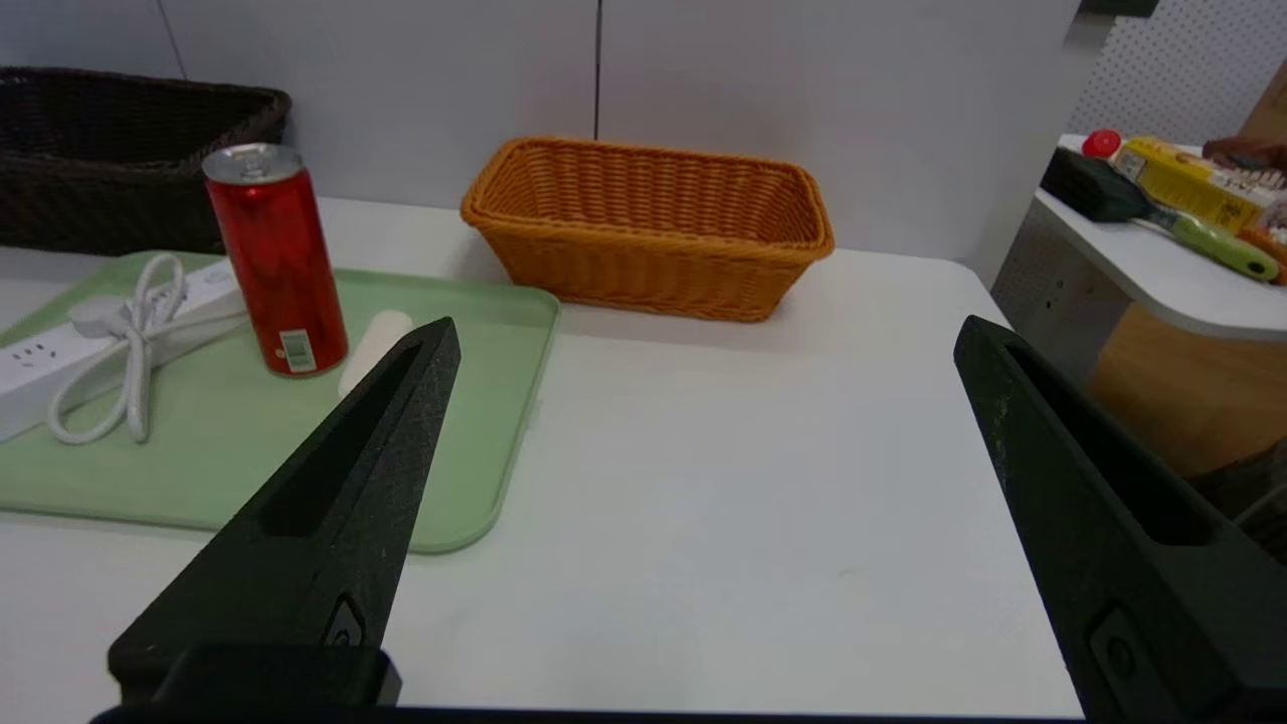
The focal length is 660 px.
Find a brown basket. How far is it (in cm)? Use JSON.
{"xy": [596, 207], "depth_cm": 65.5}
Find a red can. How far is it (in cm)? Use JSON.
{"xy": [256, 174], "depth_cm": 37.1}
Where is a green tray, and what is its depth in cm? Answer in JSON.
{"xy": [234, 415], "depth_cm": 42.5}
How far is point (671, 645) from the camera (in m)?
0.325
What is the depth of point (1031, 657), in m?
0.334
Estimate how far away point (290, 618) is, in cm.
6.3
